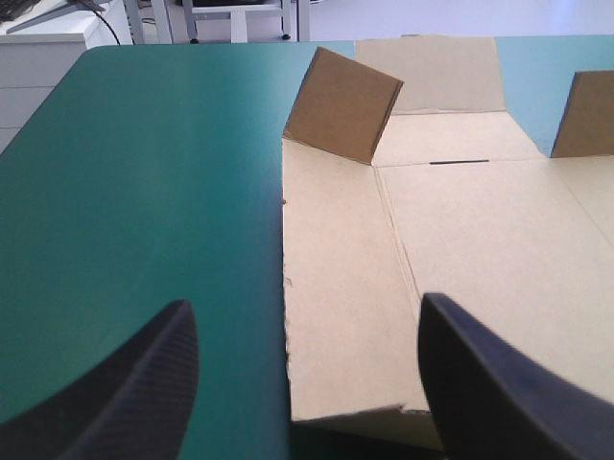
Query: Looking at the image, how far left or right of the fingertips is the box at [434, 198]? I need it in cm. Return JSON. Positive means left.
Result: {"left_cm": -12.1}
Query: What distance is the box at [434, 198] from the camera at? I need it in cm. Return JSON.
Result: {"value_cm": 43.5}
